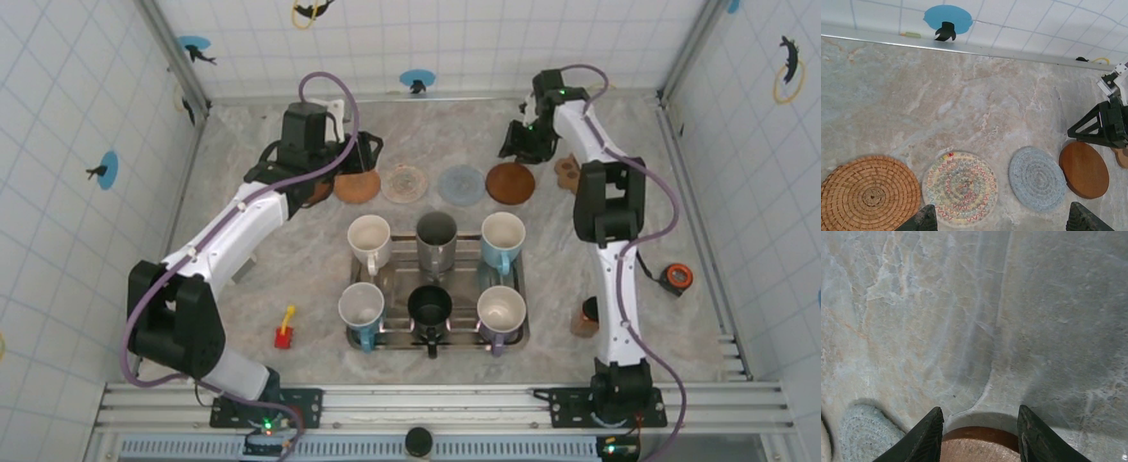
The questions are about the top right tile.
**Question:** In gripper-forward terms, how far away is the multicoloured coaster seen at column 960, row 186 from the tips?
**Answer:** Roughly 6.8 in ahead of the tips.

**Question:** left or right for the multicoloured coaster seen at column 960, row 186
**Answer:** The answer is left.

